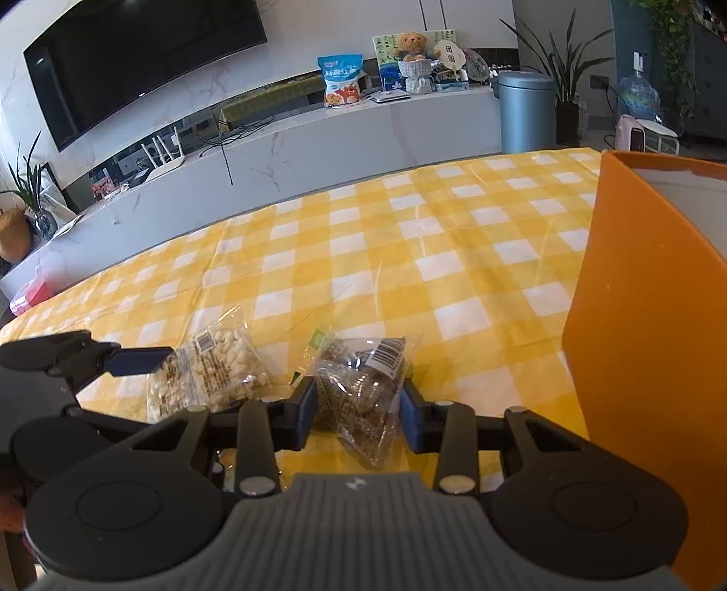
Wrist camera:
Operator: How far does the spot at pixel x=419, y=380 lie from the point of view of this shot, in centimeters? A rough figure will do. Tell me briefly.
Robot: The spot at pixel x=419, y=380 has a depth from the camera of 18 cm.
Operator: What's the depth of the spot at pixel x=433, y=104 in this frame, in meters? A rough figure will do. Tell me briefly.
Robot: Measured from the camera, the spot at pixel x=433, y=104 is 1.18 m away.
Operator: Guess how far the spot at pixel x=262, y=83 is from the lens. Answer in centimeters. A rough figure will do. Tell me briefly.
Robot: The estimated depth of the spot at pixel x=262, y=83 from the camera is 125 cm.
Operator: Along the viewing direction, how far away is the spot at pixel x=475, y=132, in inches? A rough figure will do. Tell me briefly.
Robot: In this image, the depth of the spot at pixel x=475, y=132 is roughly 50 in.
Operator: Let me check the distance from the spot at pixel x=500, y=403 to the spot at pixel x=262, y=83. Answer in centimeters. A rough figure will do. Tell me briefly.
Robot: The distance from the spot at pixel x=500, y=403 to the spot at pixel x=262, y=83 is 159 cm.
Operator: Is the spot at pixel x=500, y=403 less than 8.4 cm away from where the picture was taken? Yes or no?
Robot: No.
